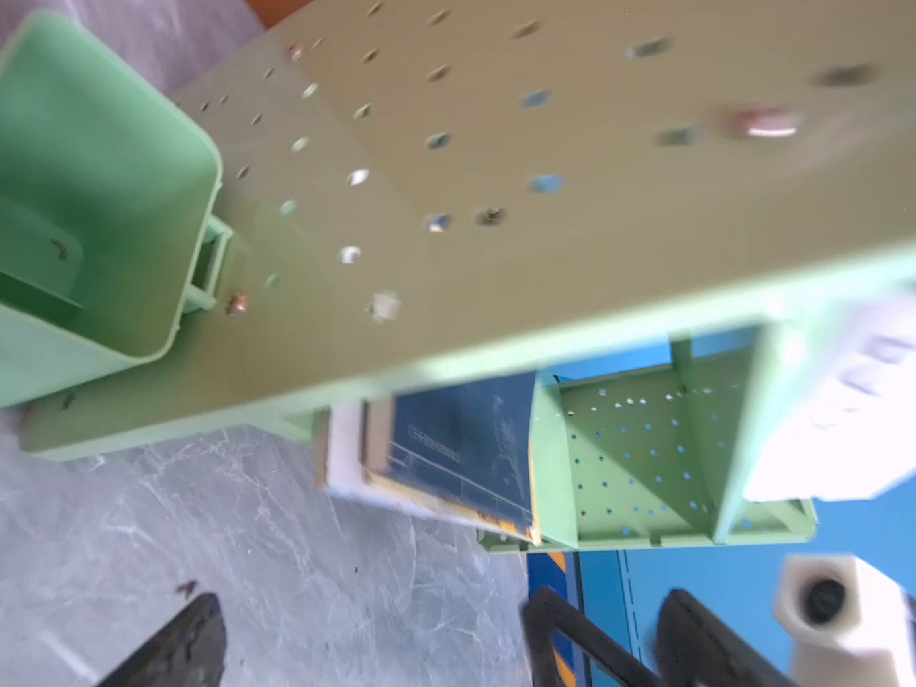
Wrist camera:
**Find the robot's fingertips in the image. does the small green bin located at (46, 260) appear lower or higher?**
Higher

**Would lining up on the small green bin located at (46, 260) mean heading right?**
No

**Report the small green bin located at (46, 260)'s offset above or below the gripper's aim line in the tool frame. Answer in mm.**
36 up

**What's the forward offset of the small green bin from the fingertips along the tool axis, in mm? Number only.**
132

